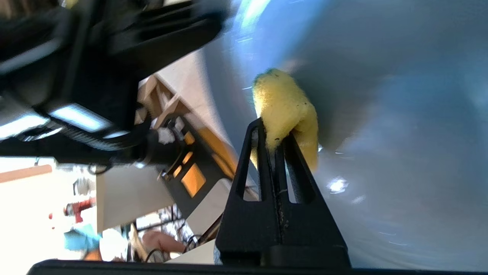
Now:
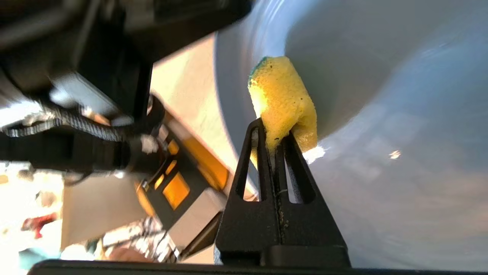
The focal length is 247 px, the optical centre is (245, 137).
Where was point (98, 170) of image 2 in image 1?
[118, 163]
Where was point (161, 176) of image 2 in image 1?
[179, 166]
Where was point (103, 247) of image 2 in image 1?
[136, 230]
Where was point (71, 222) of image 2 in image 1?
[104, 209]
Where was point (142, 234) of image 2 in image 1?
[171, 218]
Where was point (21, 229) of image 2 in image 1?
[64, 214]
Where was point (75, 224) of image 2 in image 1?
[109, 210]
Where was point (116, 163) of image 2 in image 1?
[135, 155]
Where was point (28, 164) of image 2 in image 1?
[53, 159]
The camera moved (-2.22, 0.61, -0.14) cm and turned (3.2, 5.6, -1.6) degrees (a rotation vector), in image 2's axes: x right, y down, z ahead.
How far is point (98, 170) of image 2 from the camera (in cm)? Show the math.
Match in image 1: (118, 163)
Lens distortion: small
Corrected for the turn = (118, 163) rotated by (-3.2, -5.6, 1.6) degrees = (84, 175)
Parallax in x = 84 − 98 = -14 px
Pixels from centre = 84 − 245 = -161 px
Depth = (focal length × move right − pixels from centre × move ahead) ÷ parallax = (247 × (-2.22) − (-161) × (-0.14)) ÷ (-14) = (-548.34 − 22.54) ÷ (-14) = -570.88 ÷ (-14) = 40.8 cm
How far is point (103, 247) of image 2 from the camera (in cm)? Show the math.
Match in image 1: (136, 230)
Lens distortion: small
Corrected for the turn = (136, 230) rotated by (-3.2, -5.6, 1.6) degrees = (100, 248)
Parallax in x = 100 − 103 = -3 px, too small to triangulate
Depth ≈ 154.7 cm
